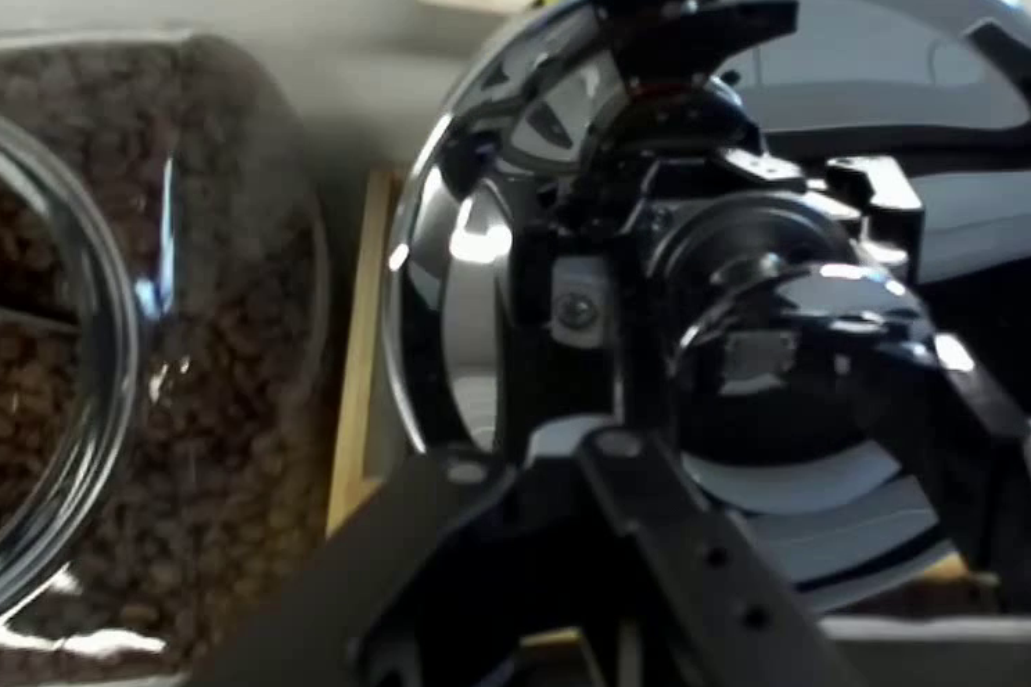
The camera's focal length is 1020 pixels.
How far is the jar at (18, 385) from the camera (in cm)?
27.1
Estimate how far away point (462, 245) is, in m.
0.169
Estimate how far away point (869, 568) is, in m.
0.191
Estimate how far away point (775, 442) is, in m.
0.180
